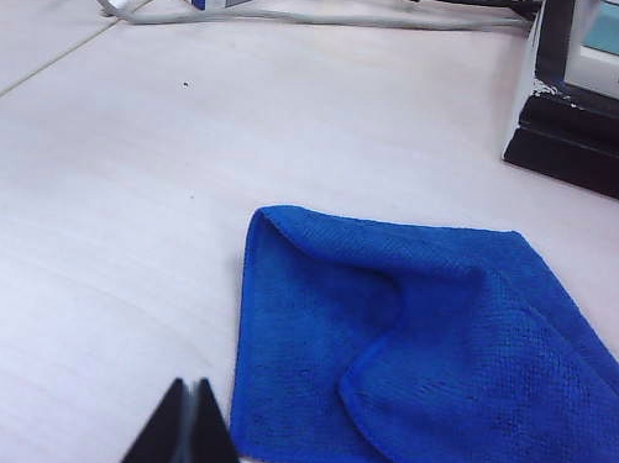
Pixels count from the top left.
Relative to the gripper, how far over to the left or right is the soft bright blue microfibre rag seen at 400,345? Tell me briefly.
Approximately 7.6 centimeters right.
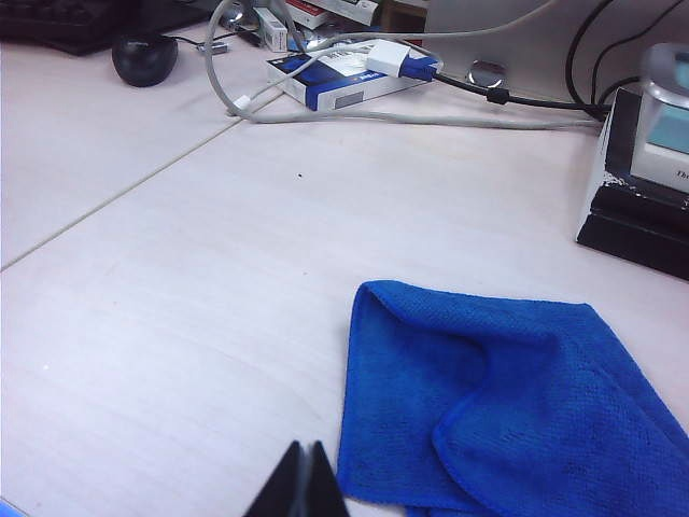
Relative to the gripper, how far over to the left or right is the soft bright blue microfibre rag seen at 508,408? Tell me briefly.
Approximately 8.2 centimeters right.
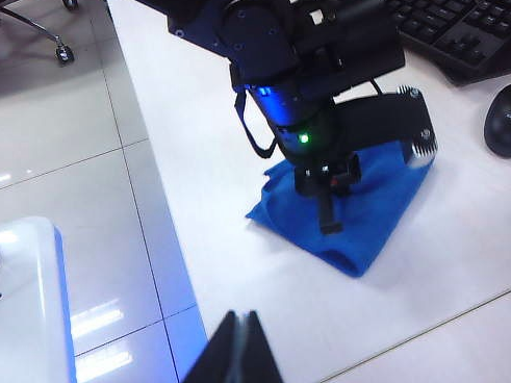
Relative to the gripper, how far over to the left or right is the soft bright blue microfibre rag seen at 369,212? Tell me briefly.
Approximately 8.7 centimeters right.
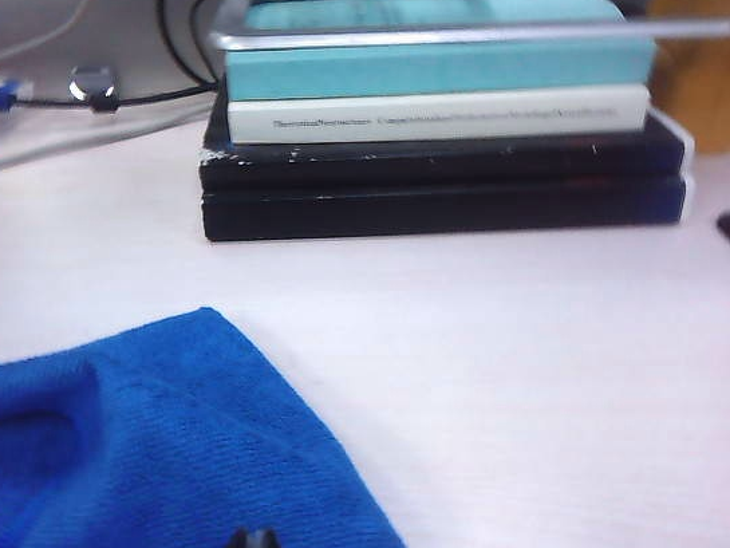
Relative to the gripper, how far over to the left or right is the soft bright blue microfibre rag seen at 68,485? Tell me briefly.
Approximately 8.0 centimeters left.
